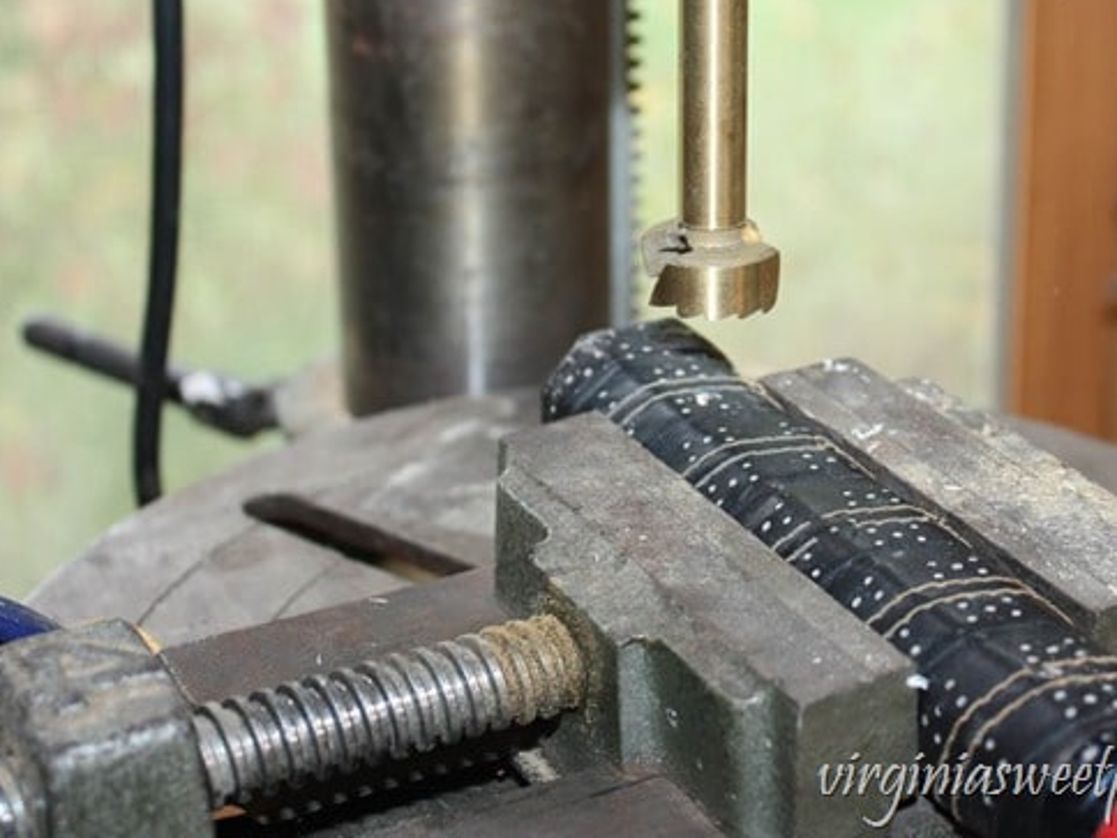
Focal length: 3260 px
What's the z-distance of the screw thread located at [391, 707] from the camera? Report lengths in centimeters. 52.3 cm
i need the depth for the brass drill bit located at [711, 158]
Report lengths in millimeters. 546 mm
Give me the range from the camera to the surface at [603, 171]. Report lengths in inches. 29.7 in
